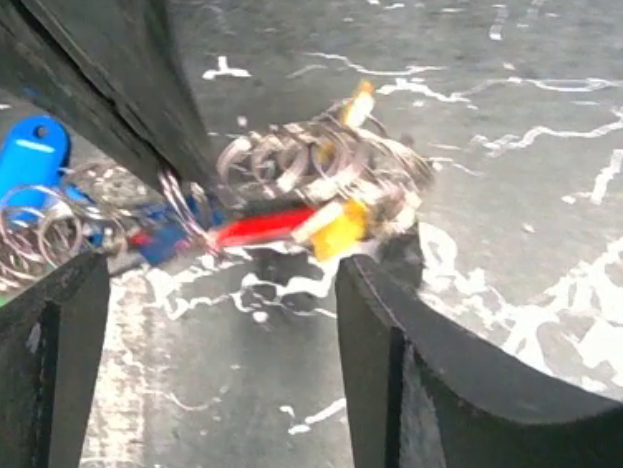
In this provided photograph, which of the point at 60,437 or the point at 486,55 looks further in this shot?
the point at 486,55

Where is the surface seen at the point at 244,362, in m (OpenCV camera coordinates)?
(-0.025, 0.047, 0.266)

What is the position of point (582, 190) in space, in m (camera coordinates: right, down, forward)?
(0.098, -0.016, 0.268)

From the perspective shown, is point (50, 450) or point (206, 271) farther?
point (206, 271)

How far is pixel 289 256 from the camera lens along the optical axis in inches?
10.46

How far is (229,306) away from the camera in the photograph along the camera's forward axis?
0.266 meters

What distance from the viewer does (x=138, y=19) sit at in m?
0.130

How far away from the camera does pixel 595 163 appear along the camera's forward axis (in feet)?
0.879

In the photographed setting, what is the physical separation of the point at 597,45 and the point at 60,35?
0.213 m

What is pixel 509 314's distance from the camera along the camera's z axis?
26.9 cm

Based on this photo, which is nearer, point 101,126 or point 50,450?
point 50,450

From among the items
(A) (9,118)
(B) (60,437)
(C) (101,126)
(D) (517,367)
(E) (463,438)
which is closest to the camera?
(E) (463,438)

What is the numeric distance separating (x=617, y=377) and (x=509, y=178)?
3.19 inches

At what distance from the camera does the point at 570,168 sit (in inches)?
10.54

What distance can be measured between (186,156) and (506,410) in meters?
0.103

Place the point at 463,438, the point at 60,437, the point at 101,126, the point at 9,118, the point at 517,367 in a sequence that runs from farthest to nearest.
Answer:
the point at 9,118, the point at 101,126, the point at 60,437, the point at 517,367, the point at 463,438

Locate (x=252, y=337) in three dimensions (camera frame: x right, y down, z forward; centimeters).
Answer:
(-2.2, 3.8, 26.6)

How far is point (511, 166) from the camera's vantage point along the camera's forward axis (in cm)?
26.7

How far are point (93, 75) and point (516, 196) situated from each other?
7.11 inches

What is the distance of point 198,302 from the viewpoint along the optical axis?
26.5cm

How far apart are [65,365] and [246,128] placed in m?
0.166

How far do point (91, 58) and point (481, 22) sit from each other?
18.0 centimetres

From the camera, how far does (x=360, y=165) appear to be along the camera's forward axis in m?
0.194
